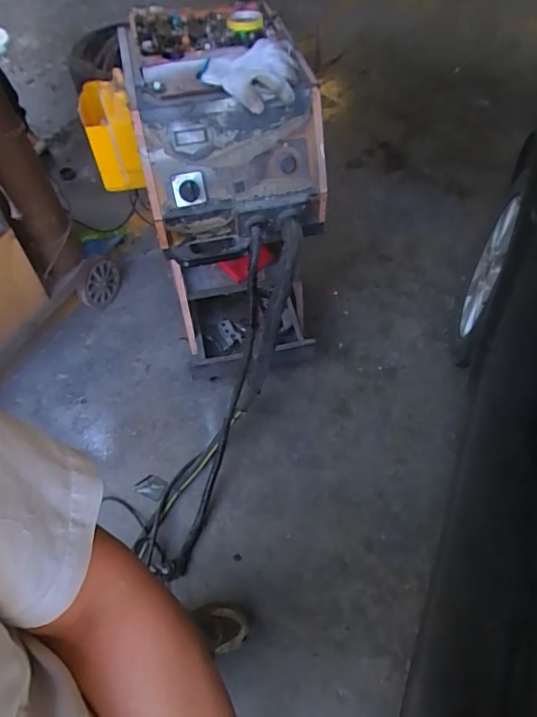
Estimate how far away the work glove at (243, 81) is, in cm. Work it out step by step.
Opposite edges: (200, 77), (296, 77)
Actual size ≈ 19.3 cm
Size in the image = 296 − 200 = 96 px
Focal length ≈ 480 px
Depth = focal length × actual size / size in the image = 480 × 19.3 / 96 = 96.5 cm
